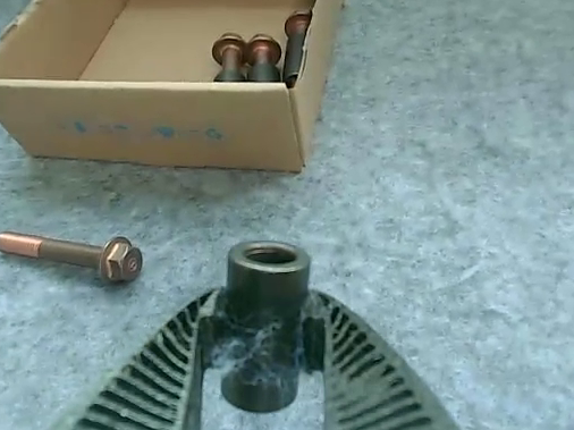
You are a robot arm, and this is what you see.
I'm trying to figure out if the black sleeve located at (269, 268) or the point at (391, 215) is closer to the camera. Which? black sleeve located at (269, 268)
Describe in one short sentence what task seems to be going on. The gripper seems to be picking up or moving a dark metal cylinder, perhaps to sort parts into the box.
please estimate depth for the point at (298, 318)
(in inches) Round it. 4
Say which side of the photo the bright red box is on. The box is brown, on the left.
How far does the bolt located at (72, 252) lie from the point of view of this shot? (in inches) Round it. 9
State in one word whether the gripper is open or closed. Closed
